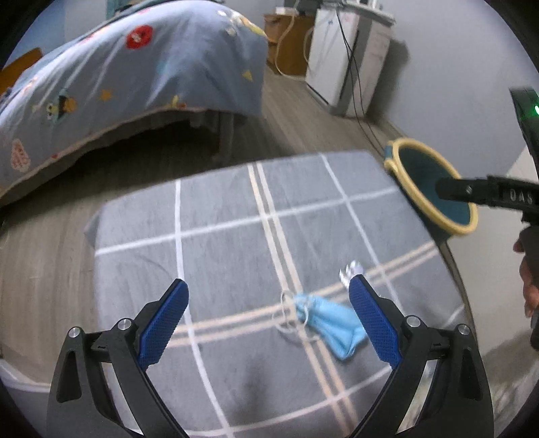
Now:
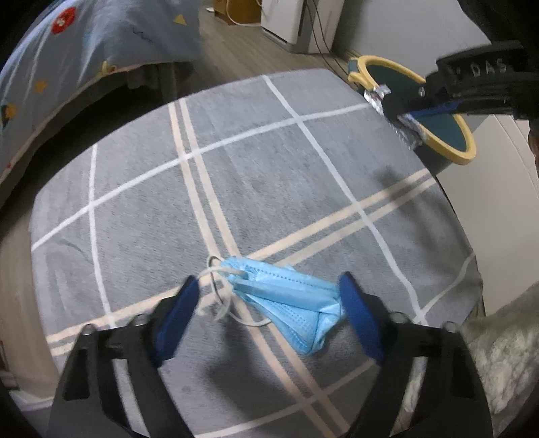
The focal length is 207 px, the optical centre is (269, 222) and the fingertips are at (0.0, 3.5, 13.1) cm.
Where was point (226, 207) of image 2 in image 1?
[296, 259]
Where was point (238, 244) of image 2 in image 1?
[302, 285]
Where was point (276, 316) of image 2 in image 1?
[329, 332]
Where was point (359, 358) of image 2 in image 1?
[376, 367]
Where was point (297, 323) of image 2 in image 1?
[339, 338]
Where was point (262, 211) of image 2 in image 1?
[319, 265]
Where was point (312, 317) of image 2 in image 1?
[349, 334]
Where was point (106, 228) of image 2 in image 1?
[194, 257]
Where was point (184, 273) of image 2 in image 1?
[262, 300]
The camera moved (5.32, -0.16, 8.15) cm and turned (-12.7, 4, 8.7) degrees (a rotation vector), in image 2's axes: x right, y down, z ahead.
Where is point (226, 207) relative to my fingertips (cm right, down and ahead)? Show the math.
Same point in image 1: (296, 259)
Lens distortion: small
Corrected for the turn = (296, 259) rotated by (12.7, -4, -8.7) degrees = (283, 209)
Parallax in x = 283 − 226 = 57 px
Pixels from centre = 283 − 269 = 14 px
Depth = (focal length × move right − pixels from centre × move ahead) / parallax = (207 × 5.32 − 14 × 8.15) / 57 = (1101.24 − 114.1) / 57 = 987.14 / 57 = 17.3 cm
Right of the camera = (x − centre x) × depth / focal length = (226 − 269) × 17.3 / 207 = -3.6 cm
Down from the camera = (y − centre y) × depth / focal length = (207 − 222) × 17.3 / 207 = -1.3 cm
From the fingertips = (right, down, depth) − fingertips = (-3.6, -1.3, 17.3) − (0.0, 3.5, 13.1) = (-3.6, -4.8, 4.2) cm
Is that point where the fingertips would close? no
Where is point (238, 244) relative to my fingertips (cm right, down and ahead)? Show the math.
Same point in image 1: (302, 285)
Lens distortion: small
Corrected for the turn = (302, 285) rotated by (12.7, -4, -8.7) degrees = (292, 233)
Parallax in x = 292 − 238 = 54 px
Pixels from centre = 292 − 269 = 23 px
Depth = (focal length × move right − pixels from centre × move ahead) / parallax = (207 × 5.32 − 23 × 8.15) / 54 = (1101.24 − 187.45) / 54 = 913.79 / 54 = 16.9 cm
Right of the camera = (x − centre x) × depth / focal length = (238 − 269) × 16.9 / 207 = -2.5 cm
Down from the camera = (y − centre y) × depth / focal length = (244 − 222) × 16.9 / 207 = 1.8 cm
From the fingertips = (right, down, depth) − fingertips = (-2.5, 1.8, 16.9) − (0.0, 3.5, 13.1) = (-2.5, -1.7, 3.8) cm
Is that point where the fingertips would close? no
